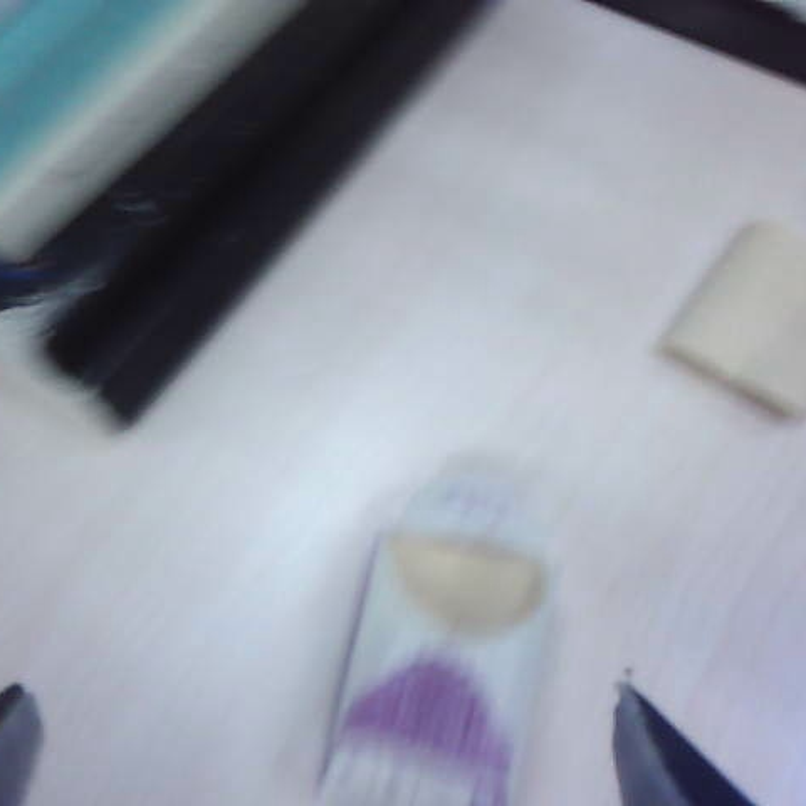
Q1. How far off are the gripper fingertips from the packet? Measure in m.
A1. 0.244 metres

